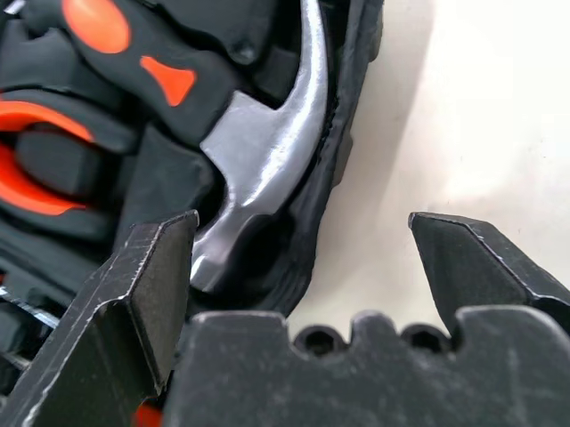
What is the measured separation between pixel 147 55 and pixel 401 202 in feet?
0.340

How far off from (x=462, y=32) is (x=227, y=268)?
112 millimetres

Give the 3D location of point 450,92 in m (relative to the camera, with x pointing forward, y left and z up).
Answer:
(0.119, -0.058, 0.041)

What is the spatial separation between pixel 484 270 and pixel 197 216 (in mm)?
84

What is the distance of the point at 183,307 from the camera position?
87 mm

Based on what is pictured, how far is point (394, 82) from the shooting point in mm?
125

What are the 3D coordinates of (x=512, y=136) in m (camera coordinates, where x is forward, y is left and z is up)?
(0.113, -0.075, 0.025)

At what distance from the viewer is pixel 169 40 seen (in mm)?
123

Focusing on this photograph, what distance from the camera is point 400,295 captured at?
0.396 ft

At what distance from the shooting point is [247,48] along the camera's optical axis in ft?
0.386

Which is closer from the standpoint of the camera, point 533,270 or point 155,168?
point 533,270

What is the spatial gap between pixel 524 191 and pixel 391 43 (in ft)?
0.222

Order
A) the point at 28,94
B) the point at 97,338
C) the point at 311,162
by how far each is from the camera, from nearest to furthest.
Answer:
the point at 97,338, the point at 311,162, the point at 28,94

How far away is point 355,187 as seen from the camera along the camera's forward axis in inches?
5.02

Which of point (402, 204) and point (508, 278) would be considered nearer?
point (508, 278)

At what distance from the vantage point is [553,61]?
11.0 cm

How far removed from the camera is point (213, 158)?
0.115 metres

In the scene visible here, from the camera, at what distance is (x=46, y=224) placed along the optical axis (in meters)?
0.144

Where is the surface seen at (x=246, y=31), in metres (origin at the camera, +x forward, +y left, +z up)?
(0.118, 0.012, 0.061)

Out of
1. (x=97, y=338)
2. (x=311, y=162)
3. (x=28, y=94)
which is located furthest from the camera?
(x=28, y=94)

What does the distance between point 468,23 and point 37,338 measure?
216 millimetres

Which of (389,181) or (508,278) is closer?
(508,278)

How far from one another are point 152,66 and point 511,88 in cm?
12.1
